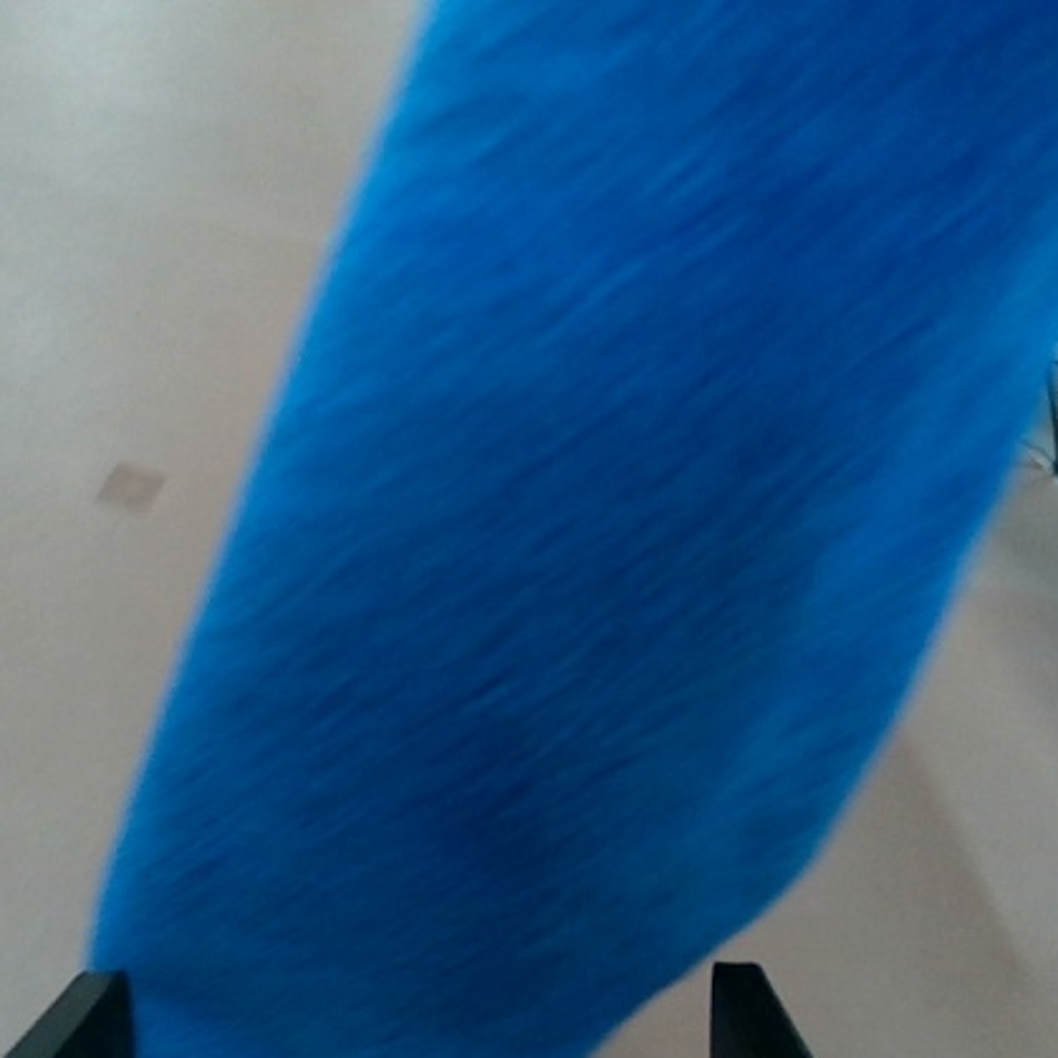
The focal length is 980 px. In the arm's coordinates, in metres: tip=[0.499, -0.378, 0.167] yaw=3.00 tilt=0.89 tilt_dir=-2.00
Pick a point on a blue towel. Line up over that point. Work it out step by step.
Blue towel: at (700, 289)
Going straight down, the gripper lands at: (426, 986)
Gap right in the image ≈ -0.001 m
Gap up in the image ≈ 0.031 m
Image right, in the arm's axes = (cos(yaw), sin(yaw)) = (cos(3.00), sin(3.00)) = (-0.990, 0.141)
Image up, in the arm's axes = (-sin(yaw), cos(yaw)) = (-0.141, -0.990)
Move = gap right × image right + gap up × image up = -0.001 × (-0.990, 0.141) + 0.031 × (-0.141, -0.990) = (-0.003, -0.031) m
New position = tip + move = (0.499, -0.378) + (-0.003, -0.031) = (0.496, -0.409) m
Length of the move = √((-0.003)² + (-0.031)²) = 0.031 m
Lined up to begin with (within 0.02 m)? 0.031 ≥ 0.02, so no
